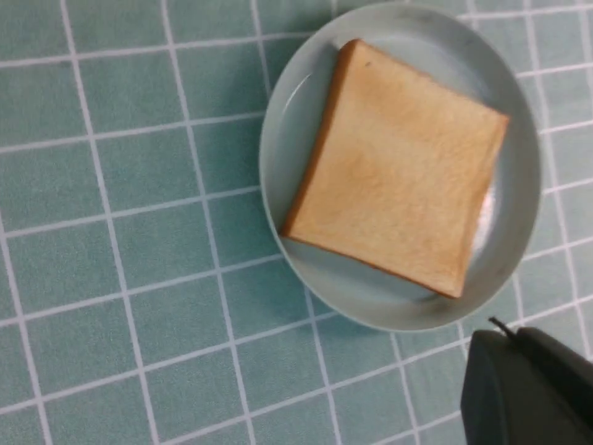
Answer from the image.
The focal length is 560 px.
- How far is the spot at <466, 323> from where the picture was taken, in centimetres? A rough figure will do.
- It's roughly 37 centimetres from the lens.
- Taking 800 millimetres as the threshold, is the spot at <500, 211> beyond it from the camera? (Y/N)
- N
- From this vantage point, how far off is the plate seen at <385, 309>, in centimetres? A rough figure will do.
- About 34 centimetres.
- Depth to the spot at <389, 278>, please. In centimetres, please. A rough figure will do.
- Close to 34 centimetres.
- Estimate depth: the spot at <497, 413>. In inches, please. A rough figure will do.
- It's about 4 inches away.
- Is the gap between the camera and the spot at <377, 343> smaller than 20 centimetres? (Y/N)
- N
